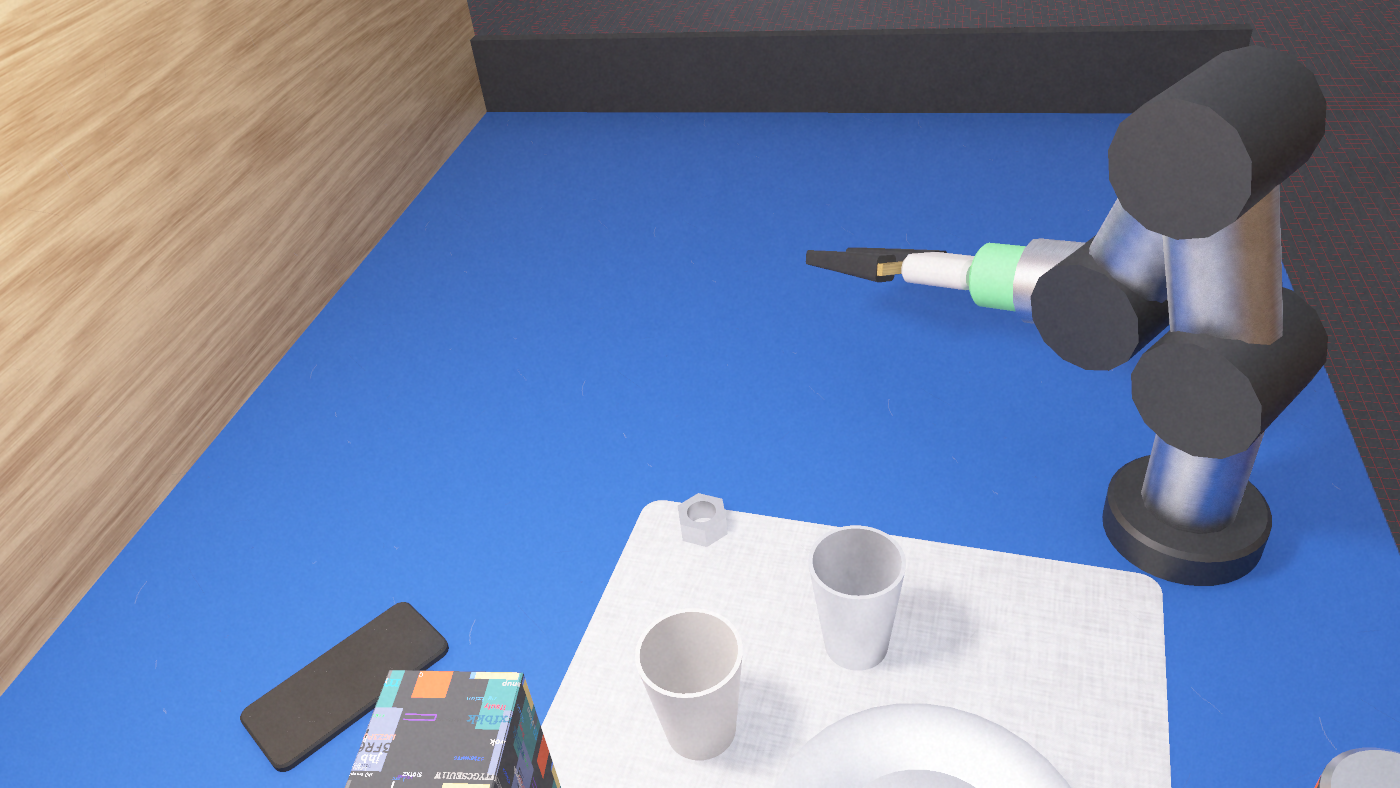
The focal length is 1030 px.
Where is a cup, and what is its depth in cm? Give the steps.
Location: (856, 574)
Opposite edges: (849, 526), (877, 664)
Apparent span = √((877 − 849)² + (664 − 526)²) = 141 px
Real span ≈ 10.3 cm
Depth = focal length × real span / apparent span = 1030 × 10.3 / 141 = 75.2 cm
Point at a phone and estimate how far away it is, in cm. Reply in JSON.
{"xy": [340, 685], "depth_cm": 77.8}
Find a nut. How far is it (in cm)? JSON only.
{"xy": [702, 529], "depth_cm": 85.0}
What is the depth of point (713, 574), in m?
0.839
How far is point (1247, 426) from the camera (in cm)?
67.8
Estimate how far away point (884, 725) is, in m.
0.705
